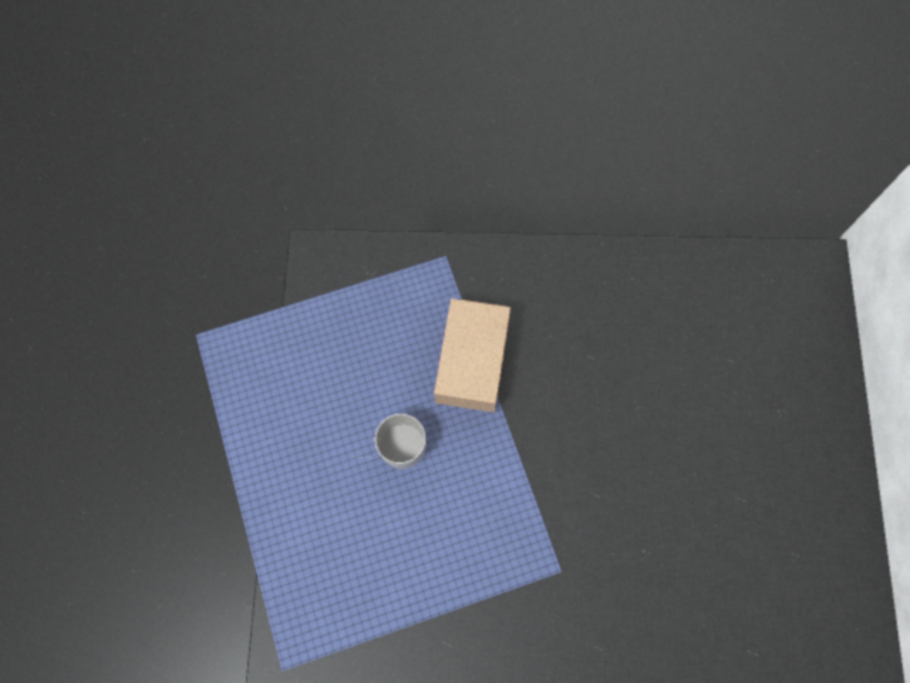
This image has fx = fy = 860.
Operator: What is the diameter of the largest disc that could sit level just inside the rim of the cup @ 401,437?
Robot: About 2.4 inches
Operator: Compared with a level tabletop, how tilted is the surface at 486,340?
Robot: About 0 deg
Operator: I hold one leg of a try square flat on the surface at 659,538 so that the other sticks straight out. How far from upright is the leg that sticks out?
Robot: About 0 deg
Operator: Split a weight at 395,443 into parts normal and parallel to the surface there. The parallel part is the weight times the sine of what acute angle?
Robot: About 0 deg
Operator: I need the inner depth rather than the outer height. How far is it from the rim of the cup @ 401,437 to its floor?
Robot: About 1.8 inches
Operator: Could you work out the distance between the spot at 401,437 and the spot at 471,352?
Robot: About 5.7 inches
